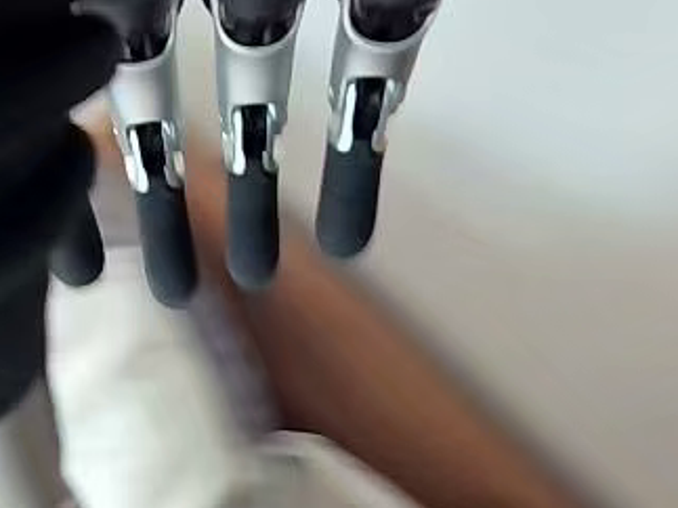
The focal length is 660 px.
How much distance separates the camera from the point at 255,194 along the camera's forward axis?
16.4 centimetres

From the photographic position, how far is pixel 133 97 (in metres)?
0.134

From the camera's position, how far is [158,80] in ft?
0.442

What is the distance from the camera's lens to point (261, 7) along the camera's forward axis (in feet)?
0.379

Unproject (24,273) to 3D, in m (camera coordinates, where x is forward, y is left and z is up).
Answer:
(0.070, 0.035, -0.002)

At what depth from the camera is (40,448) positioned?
0.108m

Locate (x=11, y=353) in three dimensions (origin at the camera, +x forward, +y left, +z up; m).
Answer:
(0.090, 0.048, -0.015)

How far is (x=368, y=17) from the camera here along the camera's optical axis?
12.2cm

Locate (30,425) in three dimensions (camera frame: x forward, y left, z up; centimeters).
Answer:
(10.3, 5.2, -2.9)

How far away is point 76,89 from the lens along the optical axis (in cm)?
6.4

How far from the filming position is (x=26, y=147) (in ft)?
0.205

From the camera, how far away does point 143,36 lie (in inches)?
4.90

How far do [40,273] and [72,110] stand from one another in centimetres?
2.4
